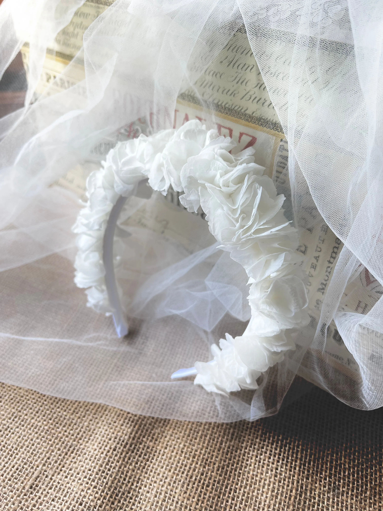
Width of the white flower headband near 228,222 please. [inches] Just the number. 6.9
